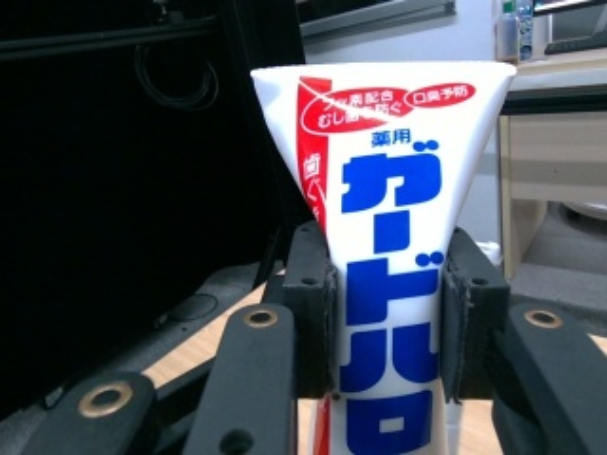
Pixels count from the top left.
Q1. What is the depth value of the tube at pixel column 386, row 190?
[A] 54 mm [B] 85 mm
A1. B

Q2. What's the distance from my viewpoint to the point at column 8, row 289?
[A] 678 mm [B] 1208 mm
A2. B

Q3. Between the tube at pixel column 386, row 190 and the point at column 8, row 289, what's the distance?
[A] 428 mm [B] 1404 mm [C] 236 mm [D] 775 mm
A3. B

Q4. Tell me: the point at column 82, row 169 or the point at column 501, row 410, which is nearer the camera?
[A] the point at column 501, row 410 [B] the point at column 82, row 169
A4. A

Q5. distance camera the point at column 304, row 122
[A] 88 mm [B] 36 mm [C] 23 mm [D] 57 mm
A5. A

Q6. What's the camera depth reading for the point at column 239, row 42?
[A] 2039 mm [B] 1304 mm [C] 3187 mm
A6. B

